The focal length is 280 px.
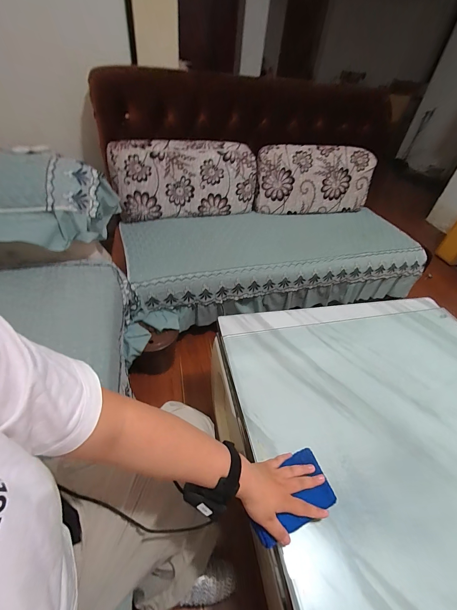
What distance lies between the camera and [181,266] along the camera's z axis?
1137 millimetres

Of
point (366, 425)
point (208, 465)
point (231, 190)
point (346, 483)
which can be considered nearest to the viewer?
point (208, 465)

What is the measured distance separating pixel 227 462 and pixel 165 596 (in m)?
0.544

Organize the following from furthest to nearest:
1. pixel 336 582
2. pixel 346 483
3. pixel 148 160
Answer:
pixel 148 160 → pixel 346 483 → pixel 336 582

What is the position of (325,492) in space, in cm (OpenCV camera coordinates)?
(17.2, 33.3, 49.2)

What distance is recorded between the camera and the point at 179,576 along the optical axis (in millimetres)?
640

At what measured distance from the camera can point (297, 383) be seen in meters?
0.699

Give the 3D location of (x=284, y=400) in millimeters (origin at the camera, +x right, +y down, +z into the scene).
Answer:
(132, 227, 658)

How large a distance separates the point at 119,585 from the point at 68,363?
459 millimetres

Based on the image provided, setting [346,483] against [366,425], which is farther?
[366,425]

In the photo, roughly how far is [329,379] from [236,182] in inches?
42.83

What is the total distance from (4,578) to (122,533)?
1.155 feet

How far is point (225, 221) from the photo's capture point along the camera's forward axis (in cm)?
146.9

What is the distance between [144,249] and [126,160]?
1.380 feet

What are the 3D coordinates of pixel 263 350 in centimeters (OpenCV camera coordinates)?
(9.7, 12.5, 76.2)

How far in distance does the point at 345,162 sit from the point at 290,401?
139.3 centimetres

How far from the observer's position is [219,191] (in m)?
1.417

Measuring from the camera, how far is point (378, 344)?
31.60 inches

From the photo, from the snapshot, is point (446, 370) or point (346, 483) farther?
point (446, 370)

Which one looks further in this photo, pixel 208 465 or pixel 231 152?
pixel 231 152

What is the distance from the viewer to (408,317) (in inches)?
35.70

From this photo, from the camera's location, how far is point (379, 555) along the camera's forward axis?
0.454 m

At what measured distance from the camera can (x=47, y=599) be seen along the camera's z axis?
0.220 m
